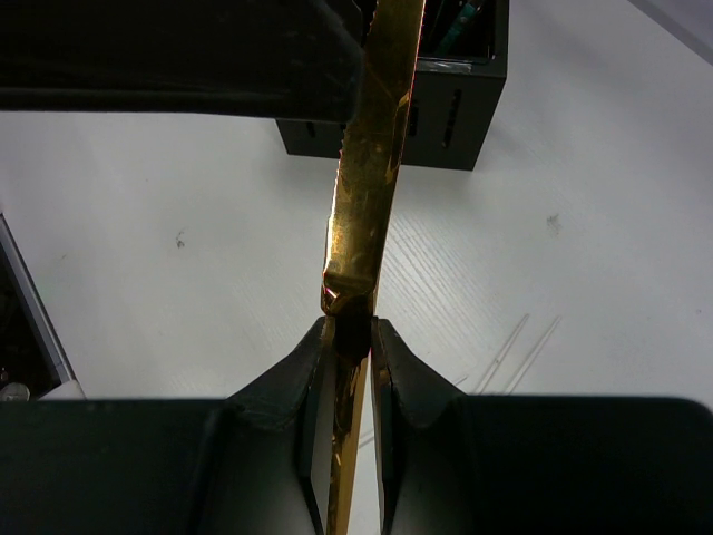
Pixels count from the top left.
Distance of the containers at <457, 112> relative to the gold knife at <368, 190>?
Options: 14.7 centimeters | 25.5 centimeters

25.5 centimeters

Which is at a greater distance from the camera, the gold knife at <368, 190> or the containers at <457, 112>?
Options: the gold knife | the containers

the containers

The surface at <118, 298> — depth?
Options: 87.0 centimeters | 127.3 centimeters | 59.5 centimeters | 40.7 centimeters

40.7 centimeters

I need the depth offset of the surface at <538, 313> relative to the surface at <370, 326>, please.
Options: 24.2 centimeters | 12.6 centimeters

24.2 centimeters

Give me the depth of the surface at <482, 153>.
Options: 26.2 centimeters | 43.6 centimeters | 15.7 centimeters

43.6 centimeters

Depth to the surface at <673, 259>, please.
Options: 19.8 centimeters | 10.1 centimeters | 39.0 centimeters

39.0 centimeters

